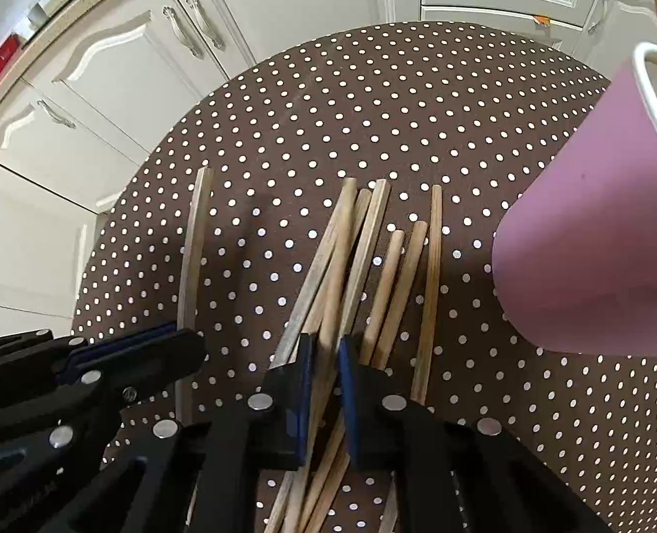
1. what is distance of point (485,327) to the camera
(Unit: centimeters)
12.0 cm or so.
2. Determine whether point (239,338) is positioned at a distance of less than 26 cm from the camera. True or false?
True
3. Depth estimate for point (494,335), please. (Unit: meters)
The camera is 0.119 m from point (494,335).
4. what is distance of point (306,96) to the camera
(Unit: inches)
Approximately 6.4 in.
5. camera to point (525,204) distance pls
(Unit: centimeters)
Maybe 9.7 cm.
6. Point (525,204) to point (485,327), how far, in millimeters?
Around 56 mm, point to point.
